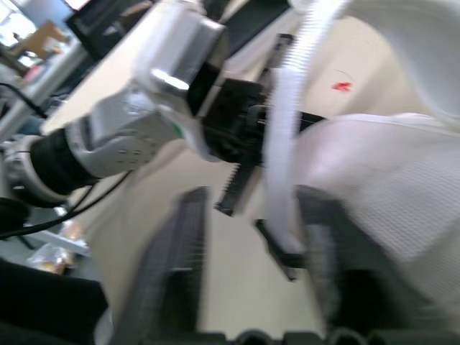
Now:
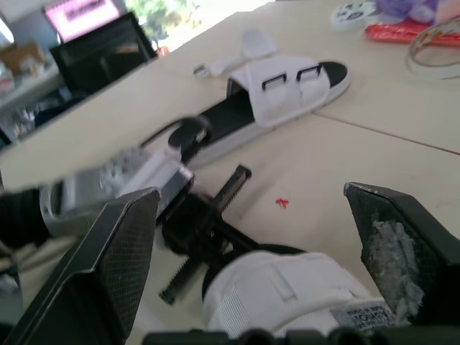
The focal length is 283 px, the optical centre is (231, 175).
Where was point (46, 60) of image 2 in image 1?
[66, 35]
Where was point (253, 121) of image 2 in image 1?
[288, 8]
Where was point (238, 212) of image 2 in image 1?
hidden
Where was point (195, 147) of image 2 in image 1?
[223, 2]
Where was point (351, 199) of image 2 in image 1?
on the gripper
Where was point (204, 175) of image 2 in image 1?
hidden
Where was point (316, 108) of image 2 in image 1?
out of view
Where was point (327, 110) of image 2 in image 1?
out of view
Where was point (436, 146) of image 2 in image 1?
out of view
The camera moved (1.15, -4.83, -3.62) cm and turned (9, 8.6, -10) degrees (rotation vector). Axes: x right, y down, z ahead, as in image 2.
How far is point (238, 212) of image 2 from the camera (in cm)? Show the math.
Match in image 1: hidden, so can't triangulate
Depth by eye ≈ 28.8 cm
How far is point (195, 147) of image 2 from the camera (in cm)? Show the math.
Match in image 1: (223, 2)
Lens distortion: small
Corrected for the turn = (223, 2) rotated by (-9, -8.6, 10) degrees = (207, 55)
Parallax in y = 55 - 147 = -92 px
Pixels from centre = 55 - 175 = -120 px
Depth = (focal length · move down - pixels from centre · move ahead) / parallax = (283 · (-4.83) - (-120) · (-3.62)) / (-92) = (-1366.89 - 434.4) / (-92) = -1801.29 / (-92) = 19.6 cm
